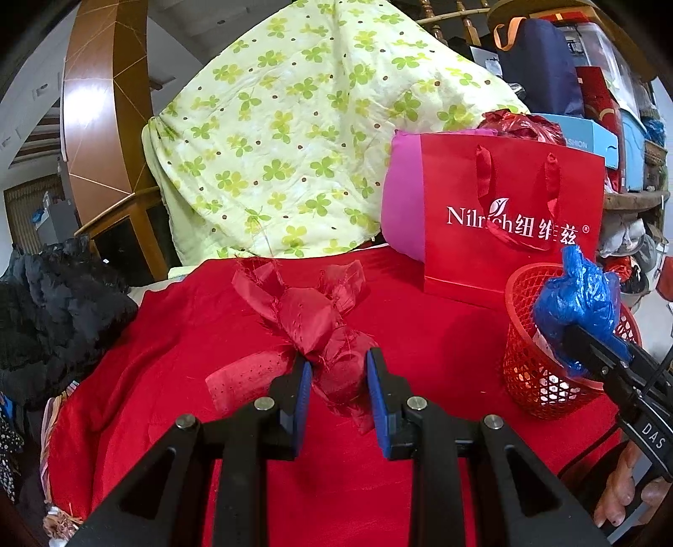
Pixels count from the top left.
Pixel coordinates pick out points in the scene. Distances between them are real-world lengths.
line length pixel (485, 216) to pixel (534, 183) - 0.113 metres
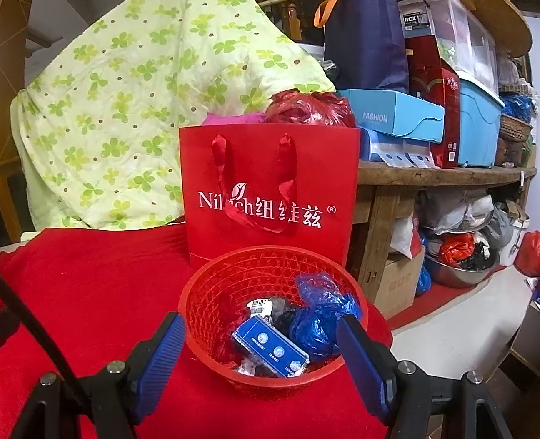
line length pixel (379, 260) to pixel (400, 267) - 0.209 metres
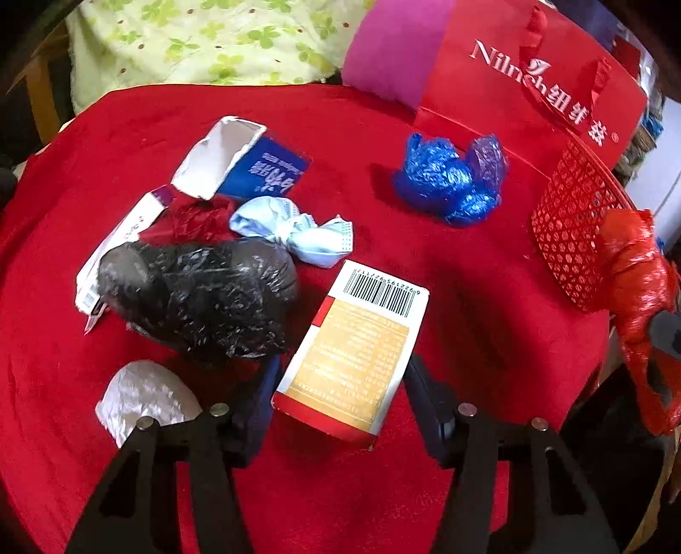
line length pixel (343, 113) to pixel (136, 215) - 0.346 metres
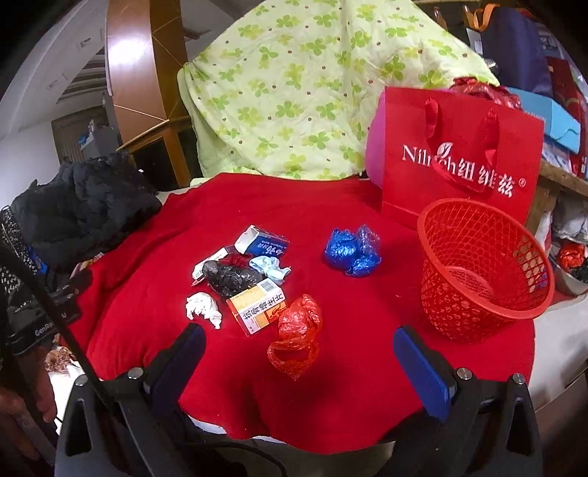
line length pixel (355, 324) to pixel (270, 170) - 0.823 metres
